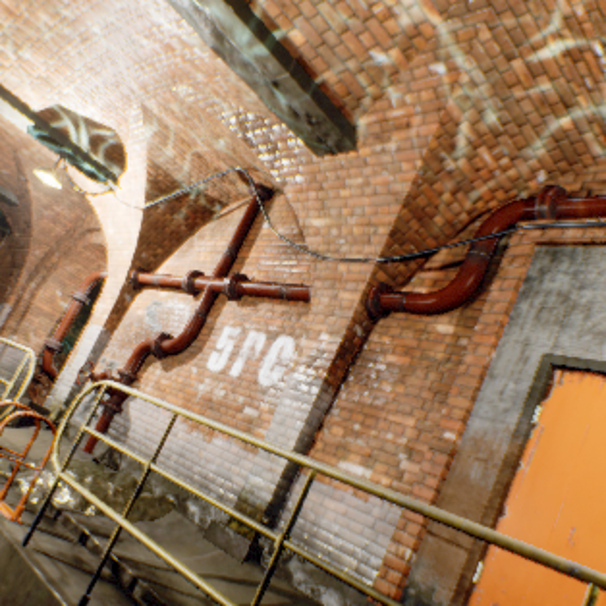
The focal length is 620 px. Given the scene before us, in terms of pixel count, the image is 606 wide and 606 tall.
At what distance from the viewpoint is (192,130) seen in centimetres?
802

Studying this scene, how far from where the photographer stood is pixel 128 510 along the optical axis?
3600mm

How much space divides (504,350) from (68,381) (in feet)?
23.0

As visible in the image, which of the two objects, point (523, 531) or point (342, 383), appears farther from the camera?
point (342, 383)

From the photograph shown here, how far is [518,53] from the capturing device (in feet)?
15.8

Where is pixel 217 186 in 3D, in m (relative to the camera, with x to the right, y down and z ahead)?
(-1.30, -1.69, 9.07)

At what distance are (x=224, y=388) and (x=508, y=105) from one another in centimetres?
418

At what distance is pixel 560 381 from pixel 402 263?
2.00 meters

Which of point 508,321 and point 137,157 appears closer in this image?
point 508,321

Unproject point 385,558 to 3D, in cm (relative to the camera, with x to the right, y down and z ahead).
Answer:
(61, 197, 472)

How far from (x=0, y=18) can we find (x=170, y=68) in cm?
232

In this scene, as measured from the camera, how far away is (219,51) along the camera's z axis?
5.47 meters

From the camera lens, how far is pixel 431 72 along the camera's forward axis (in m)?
5.14

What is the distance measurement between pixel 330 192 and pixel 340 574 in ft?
14.9

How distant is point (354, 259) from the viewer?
6.24m

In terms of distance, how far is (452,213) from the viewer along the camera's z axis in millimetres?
6059

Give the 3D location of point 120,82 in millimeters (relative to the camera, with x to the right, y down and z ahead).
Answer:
(-2294, -2724, 7616)

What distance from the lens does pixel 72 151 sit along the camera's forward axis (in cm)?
910

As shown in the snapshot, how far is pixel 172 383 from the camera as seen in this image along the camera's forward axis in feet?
26.3

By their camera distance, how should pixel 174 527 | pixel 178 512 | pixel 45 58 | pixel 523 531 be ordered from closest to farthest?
1. pixel 523 531
2. pixel 174 527
3. pixel 178 512
4. pixel 45 58

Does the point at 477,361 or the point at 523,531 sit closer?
the point at 523,531

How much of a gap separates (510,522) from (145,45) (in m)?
5.77

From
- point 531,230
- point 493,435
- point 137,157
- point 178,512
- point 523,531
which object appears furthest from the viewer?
point 137,157
